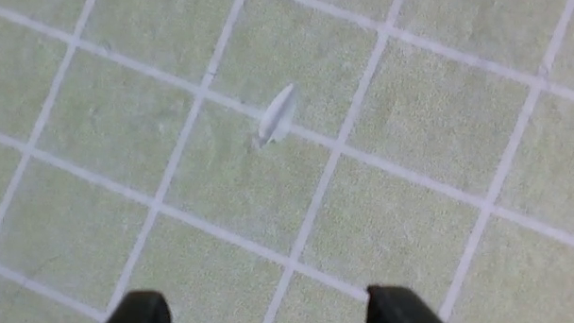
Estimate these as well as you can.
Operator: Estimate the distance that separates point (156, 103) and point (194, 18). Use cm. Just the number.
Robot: 3.1
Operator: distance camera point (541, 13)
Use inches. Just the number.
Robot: 10.4
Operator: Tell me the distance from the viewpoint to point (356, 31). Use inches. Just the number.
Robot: 10.7
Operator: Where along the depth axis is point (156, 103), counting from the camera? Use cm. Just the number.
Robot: 27.9
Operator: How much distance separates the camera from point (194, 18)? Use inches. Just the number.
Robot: 11.0
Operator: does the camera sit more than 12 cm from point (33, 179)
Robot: yes
